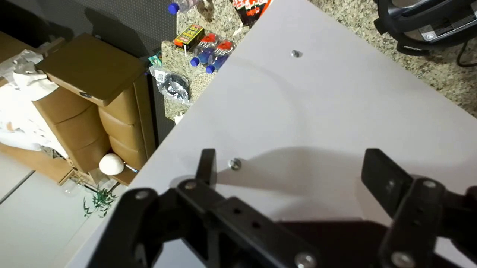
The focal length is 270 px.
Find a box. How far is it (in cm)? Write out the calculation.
Position in the image: (190, 36)
Endpoints: (178, 48), (202, 27)
Size in pixels = sqrt((202 - 178)^2 + (48 - 27)^2) = 32 px
Actual size ≈ 13.1 cm
Depth = focal length * actual size / size in pixels = 270 * 13.1 / 32 = 110.5 cm
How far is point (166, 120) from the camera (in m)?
3.210
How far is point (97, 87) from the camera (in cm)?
229.7
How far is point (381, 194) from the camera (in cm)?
14.1
